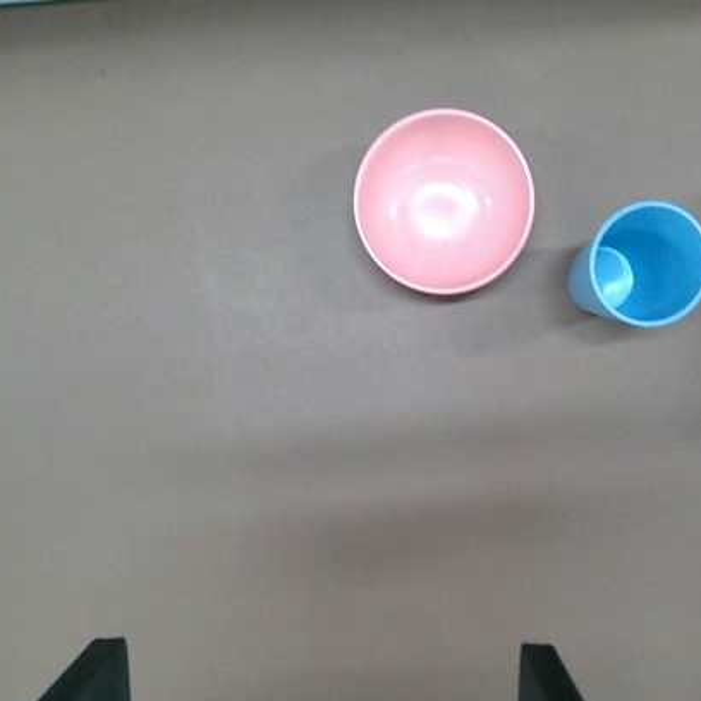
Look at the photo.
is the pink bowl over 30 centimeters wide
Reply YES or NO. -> NO
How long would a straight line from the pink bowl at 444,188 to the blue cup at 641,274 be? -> The distance is about 17.2 centimeters.
